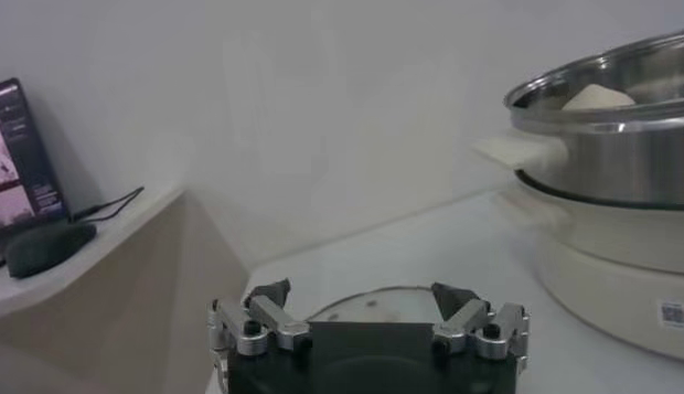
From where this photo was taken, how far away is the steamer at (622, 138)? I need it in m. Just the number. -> 0.236
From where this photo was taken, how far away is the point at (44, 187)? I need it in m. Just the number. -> 0.614
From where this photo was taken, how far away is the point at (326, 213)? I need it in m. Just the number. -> 0.691
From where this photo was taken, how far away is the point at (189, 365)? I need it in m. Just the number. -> 0.798
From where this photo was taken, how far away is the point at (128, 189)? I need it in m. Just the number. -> 0.673
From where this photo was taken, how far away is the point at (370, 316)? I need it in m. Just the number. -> 0.442
